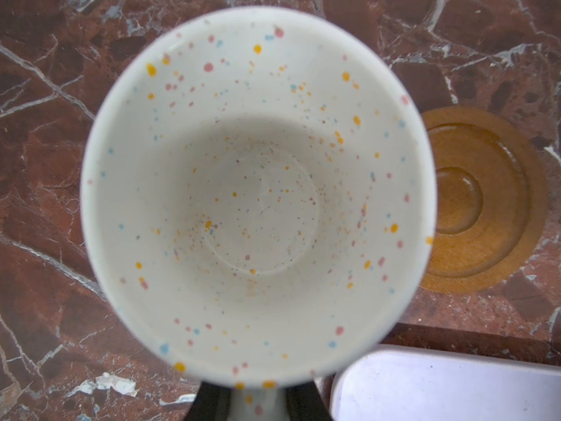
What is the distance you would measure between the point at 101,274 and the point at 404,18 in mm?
216

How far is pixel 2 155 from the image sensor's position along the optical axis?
0.159 meters

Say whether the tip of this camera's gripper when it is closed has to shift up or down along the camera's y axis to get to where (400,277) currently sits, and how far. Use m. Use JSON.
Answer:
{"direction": "up", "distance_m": 0.035}

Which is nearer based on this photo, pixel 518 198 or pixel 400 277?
pixel 400 277

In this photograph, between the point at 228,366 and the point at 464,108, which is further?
the point at 464,108

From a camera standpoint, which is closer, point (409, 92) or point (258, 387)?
point (258, 387)

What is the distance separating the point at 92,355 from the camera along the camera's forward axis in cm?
16.5

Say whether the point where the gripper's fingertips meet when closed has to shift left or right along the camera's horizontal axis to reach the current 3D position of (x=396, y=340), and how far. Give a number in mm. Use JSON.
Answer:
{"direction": "right", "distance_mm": 88}

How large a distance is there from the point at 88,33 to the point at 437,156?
25.4 cm

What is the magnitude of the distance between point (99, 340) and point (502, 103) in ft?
1.053

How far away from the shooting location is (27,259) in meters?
0.161

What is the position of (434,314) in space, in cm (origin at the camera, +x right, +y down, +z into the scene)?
(10.4, 6.6, 17.1)

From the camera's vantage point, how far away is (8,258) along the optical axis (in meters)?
0.161

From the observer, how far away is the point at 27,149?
15.9 centimetres

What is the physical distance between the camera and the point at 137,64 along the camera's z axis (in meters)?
0.058

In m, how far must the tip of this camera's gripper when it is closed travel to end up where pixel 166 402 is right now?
0.133

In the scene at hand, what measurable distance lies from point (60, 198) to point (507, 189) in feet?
1.001

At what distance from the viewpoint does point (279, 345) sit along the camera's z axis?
0.226 feet

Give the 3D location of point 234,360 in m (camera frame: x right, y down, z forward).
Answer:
(-0.013, 0.037, 0.062)

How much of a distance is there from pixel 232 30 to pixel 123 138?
0.041 m

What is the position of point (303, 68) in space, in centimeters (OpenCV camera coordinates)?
(0.7, -4.0, 7.3)

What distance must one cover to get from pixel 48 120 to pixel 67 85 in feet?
0.092

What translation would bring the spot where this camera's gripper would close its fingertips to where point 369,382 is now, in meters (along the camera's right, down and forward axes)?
(0.068, 0.059, 0.073)

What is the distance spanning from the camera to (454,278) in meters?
0.159

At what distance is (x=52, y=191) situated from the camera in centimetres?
16.1
